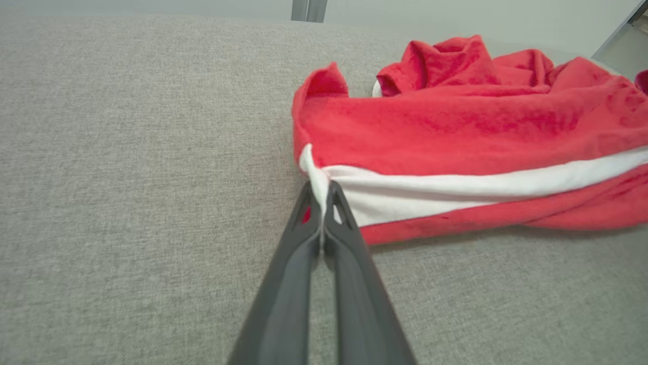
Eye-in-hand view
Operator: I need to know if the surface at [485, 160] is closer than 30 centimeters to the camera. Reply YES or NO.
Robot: YES
